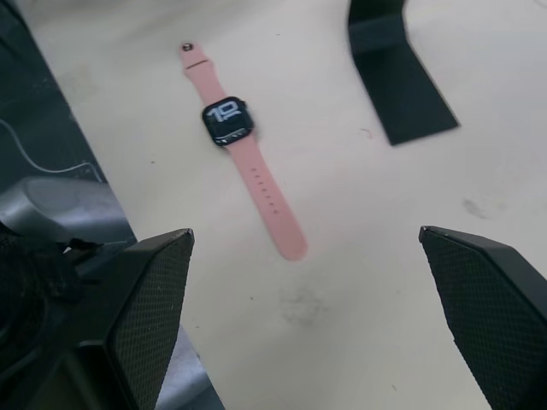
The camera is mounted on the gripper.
The physical width of the pale pink strap @ (278,217) comes out to 2.0 cm.
Measured point to point, the watch @ (226,119) and the pale pink strap @ (278,217) are 9.0 cm apart.
